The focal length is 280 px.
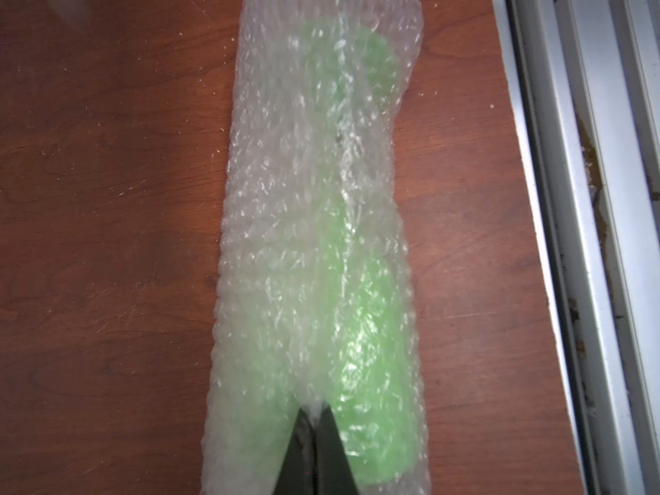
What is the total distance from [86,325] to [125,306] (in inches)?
1.27

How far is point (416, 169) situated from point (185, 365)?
0.190 metres

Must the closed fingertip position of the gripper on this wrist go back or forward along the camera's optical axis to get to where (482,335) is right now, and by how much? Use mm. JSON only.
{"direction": "forward", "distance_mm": 71}

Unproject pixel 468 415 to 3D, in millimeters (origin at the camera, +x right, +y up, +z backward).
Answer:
(80, -91, -161)

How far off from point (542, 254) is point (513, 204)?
3.3 cm

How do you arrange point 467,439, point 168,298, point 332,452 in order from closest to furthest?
point 332,452 → point 467,439 → point 168,298

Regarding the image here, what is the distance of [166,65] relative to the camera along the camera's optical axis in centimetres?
19.9

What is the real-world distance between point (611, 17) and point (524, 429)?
0.238 metres

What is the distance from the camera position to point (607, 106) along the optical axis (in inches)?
6.90

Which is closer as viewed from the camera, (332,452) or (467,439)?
(332,452)

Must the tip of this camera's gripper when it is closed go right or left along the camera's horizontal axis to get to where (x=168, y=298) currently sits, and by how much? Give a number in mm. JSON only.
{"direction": "left", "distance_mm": 105}

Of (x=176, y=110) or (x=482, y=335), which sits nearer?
(x=482, y=335)

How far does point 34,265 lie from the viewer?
0.194m

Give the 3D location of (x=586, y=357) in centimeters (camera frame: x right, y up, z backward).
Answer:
(15.2, -6.1, -16.9)

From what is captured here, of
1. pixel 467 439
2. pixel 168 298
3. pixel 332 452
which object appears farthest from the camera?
pixel 168 298

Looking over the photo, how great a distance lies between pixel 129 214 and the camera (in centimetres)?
19.0

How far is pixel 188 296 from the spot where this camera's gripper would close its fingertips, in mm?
127

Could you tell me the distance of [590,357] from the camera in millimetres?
167

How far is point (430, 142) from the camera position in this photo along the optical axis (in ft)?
0.587

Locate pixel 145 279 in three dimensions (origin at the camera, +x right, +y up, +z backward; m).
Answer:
(-0.127, -0.021, -0.184)

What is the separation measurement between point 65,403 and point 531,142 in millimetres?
352

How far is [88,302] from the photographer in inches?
7.35

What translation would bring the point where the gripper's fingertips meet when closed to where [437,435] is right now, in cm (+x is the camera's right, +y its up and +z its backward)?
(6.6, -5.0, -6.7)

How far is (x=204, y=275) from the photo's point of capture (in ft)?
0.593

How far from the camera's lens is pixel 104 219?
19.2cm

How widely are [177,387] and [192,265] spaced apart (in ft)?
0.247

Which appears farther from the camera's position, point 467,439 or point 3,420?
point 3,420
